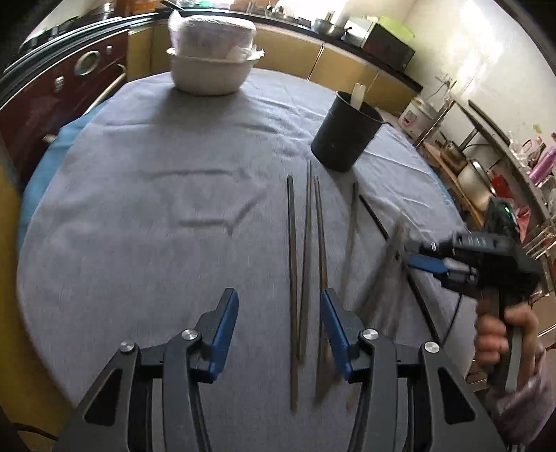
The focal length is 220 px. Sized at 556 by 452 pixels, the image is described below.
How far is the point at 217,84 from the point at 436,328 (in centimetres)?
51.6

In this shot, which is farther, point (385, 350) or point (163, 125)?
point (163, 125)

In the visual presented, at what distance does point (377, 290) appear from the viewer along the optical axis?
0.21 m

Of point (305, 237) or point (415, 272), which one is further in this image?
point (415, 272)

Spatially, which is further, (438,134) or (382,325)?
(438,134)

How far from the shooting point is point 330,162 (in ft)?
0.99

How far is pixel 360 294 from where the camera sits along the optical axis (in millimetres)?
202

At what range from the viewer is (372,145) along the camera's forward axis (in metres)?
0.42

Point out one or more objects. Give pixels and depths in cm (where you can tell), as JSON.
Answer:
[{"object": "black utensil holder", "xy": [345, 138], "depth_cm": 26.6}, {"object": "cluttered shelf rack", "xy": [489, 166]}, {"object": "pale wooden utensil", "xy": [358, 94], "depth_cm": 26.7}, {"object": "grey tablecloth", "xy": [155, 208], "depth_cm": 18.6}]

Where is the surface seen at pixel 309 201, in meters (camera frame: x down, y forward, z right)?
(-0.030, 0.252, 0.037)

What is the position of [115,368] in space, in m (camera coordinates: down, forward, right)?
(0.049, 0.047, -0.058)

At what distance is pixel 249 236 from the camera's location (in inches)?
7.93

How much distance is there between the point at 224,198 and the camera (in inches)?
8.55

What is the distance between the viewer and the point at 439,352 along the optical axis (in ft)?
0.20

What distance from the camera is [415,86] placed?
108.1 centimetres

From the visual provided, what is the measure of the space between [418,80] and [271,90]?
148.2cm

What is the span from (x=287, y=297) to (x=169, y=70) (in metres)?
1.16

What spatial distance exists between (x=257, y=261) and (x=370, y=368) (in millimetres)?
141
